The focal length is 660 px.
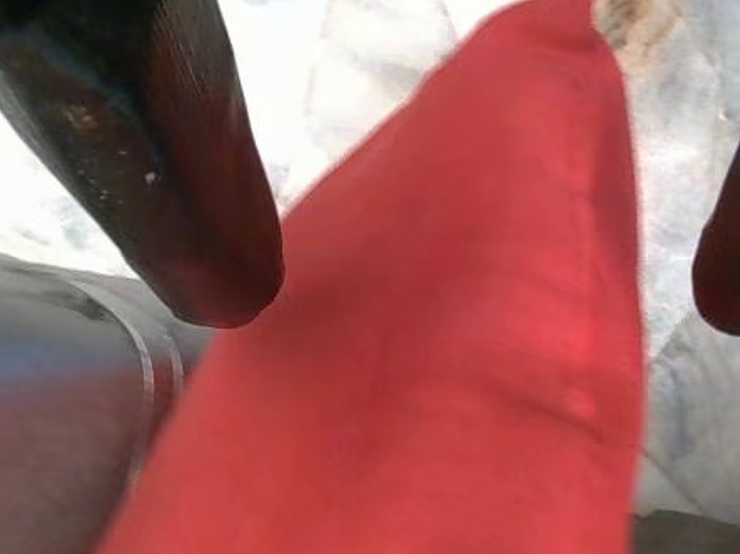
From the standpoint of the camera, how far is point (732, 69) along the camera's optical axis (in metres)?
0.73

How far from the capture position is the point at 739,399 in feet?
2.48

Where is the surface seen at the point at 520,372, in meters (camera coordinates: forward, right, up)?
(0.091, 0.021, -0.014)

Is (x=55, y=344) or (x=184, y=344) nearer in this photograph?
(x=55, y=344)

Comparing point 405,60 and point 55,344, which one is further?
point 405,60

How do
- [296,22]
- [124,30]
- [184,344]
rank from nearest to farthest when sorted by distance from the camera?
1. [124,30]
2. [184,344]
3. [296,22]

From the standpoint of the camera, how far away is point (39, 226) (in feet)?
2.23

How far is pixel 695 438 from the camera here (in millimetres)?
753

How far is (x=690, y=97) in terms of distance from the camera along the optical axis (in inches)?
28.79

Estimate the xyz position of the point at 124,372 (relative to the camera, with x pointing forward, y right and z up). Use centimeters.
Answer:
(18.9, -6.8, -2.7)

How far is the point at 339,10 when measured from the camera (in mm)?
700

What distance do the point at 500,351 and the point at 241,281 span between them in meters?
0.04

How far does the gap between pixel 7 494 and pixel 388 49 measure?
62.8cm

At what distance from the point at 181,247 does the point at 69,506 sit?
12.6 cm

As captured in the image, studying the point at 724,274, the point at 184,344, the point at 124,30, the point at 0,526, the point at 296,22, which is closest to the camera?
the point at 124,30

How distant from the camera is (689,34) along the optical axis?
730 mm

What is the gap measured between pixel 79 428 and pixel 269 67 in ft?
1.91

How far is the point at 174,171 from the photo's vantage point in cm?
6.4

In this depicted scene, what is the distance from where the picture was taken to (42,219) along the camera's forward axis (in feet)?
2.23

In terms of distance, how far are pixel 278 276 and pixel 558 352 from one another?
1.63 inches

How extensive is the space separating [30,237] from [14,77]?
693 millimetres

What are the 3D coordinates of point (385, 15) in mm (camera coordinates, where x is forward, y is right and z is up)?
(703, 17, 272)
